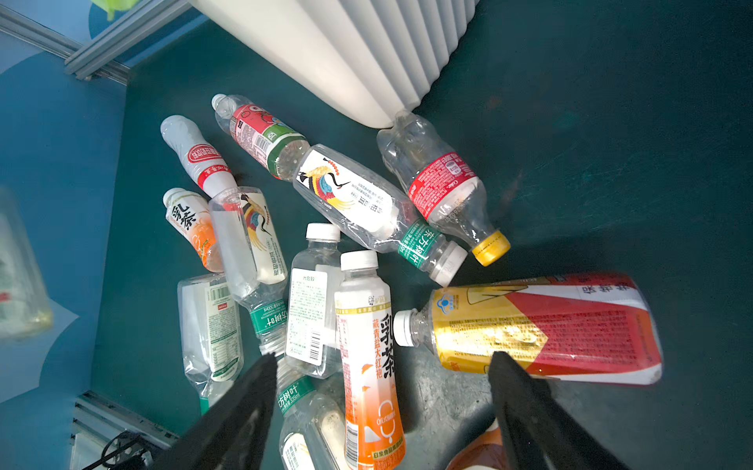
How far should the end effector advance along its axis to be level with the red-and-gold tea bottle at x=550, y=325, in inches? Counting only the direction the gripper points, the red-and-gold tea bottle at x=550, y=325 is ahead of the jaw tips by 2.6 in.
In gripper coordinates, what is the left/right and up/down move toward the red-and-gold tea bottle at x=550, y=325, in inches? In the tool frame, pointing the fingers straight at the red-and-gold tea bottle at x=550, y=325 calls for a shift of 4.7 in to the right and 2.2 in down.
